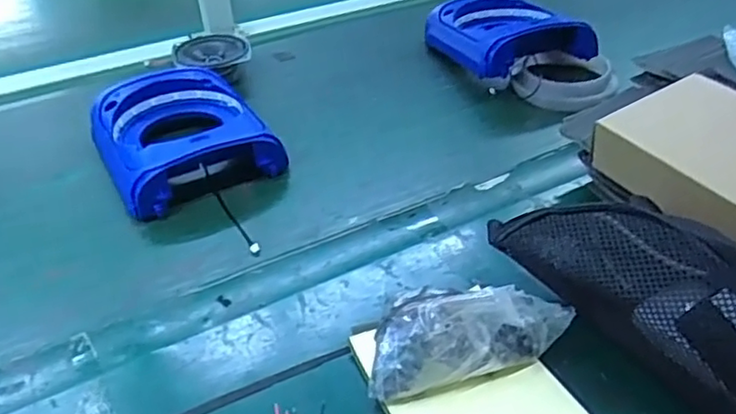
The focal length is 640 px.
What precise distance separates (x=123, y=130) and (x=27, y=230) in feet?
0.473

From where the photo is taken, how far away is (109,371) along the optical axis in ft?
1.656

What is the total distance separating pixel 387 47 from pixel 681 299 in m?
0.611

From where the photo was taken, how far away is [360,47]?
933 millimetres

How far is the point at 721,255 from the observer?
0.411 m

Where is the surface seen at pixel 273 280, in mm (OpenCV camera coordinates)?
(-83, 65, 574)

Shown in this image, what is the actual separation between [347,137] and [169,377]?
15.12 inches

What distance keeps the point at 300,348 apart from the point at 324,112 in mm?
412

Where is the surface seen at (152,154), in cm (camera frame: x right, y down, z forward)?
(-21.6, -5.3, 65.3)

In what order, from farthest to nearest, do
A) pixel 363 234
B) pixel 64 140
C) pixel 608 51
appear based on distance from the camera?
pixel 608 51, pixel 64 140, pixel 363 234

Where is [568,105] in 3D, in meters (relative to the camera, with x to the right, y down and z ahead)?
(0.259, -0.131, 0.819)

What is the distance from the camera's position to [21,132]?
0.832 m

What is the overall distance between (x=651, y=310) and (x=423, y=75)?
51.1 centimetres

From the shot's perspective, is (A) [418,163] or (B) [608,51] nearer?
(A) [418,163]

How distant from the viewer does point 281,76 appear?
895 mm

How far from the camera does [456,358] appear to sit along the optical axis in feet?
1.479

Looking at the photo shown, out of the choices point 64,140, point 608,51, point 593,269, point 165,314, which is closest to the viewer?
point 593,269

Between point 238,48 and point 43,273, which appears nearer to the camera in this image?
point 43,273

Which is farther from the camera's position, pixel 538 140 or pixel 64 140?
pixel 64 140

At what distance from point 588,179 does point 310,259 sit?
29.3 cm

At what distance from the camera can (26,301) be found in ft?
1.937

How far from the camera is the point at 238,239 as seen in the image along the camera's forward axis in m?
0.624

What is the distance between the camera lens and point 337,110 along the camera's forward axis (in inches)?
33.49
